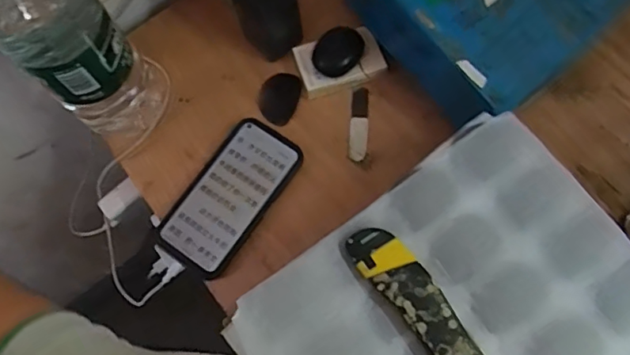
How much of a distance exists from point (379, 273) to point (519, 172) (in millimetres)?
145

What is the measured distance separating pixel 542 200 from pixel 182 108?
39.0cm

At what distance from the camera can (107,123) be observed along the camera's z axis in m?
0.567

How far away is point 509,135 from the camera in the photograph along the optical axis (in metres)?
0.446

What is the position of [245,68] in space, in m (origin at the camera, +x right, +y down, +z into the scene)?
(-0.079, -0.125, 0.614)

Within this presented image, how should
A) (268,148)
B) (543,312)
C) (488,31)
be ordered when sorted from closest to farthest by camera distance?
(543,312) → (488,31) → (268,148)

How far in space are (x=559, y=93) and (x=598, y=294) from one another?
246 millimetres

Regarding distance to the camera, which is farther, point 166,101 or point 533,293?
point 166,101

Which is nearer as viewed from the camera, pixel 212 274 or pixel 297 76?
pixel 212 274

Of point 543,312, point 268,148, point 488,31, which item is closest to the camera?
point 543,312

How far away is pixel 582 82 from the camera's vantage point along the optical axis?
0.576 m

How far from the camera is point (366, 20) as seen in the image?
55.3 centimetres

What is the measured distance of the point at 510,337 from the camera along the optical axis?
0.407 m

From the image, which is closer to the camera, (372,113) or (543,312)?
(543,312)

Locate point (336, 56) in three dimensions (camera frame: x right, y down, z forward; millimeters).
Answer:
(23, -126, 559)

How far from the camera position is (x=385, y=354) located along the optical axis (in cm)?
40.3

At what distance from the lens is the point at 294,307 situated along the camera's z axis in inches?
15.94

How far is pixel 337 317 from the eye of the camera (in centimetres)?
40.9

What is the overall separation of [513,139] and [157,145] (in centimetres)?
36.3

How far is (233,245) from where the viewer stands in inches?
21.26

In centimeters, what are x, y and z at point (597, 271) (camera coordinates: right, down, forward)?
(21.9, 7.3, 41.5)

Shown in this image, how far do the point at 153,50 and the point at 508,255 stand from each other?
444 mm

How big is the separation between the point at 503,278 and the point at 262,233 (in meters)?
0.241
